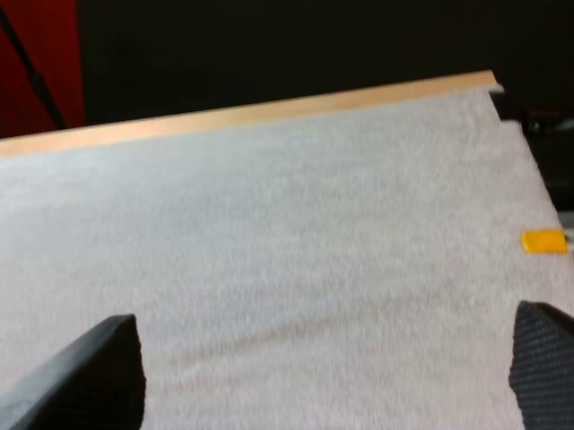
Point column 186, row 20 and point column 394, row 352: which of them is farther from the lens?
point column 186, row 20
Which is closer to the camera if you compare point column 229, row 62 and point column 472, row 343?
point column 472, row 343
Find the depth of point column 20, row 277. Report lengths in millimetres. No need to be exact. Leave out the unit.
598
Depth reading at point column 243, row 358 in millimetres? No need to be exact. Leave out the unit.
454
